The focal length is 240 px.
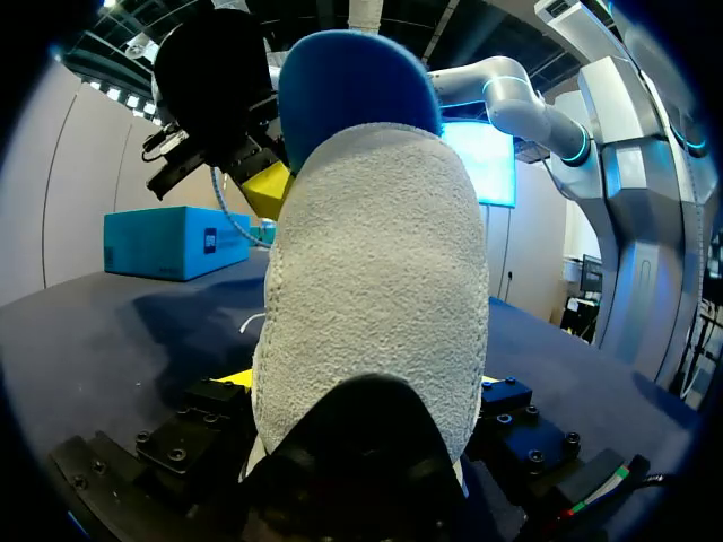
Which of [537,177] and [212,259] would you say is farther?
[537,177]

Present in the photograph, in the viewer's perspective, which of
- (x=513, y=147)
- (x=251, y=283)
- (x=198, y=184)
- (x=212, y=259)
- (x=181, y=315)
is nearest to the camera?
(x=181, y=315)

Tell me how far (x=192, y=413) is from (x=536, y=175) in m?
2.980

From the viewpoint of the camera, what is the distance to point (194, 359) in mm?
149

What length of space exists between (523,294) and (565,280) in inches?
25.71

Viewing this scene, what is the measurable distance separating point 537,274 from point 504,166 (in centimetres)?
144.1

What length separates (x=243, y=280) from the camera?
0.426 meters

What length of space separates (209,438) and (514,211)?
8.846 feet

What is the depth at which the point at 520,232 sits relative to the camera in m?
2.066

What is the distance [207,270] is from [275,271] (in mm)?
483

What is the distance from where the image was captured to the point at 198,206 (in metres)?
2.193

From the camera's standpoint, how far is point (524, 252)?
2088 mm

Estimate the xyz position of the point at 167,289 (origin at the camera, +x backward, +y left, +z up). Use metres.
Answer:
(-0.302, 0.318, -0.022)

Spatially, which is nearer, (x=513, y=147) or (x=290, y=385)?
(x=290, y=385)

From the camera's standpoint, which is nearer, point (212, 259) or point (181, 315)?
point (181, 315)

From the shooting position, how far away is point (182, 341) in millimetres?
170

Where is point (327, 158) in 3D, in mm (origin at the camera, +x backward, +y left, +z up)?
(-70, 10, 38)

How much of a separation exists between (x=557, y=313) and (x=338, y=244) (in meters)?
3.146

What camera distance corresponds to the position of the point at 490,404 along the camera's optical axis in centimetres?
7.3

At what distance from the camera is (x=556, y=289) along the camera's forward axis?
2.088 metres

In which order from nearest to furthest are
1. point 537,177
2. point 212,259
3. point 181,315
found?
point 181,315, point 212,259, point 537,177

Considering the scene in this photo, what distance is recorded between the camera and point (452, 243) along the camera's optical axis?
2.67 inches

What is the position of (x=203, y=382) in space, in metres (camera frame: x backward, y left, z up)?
(-0.079, 0.066, -0.045)
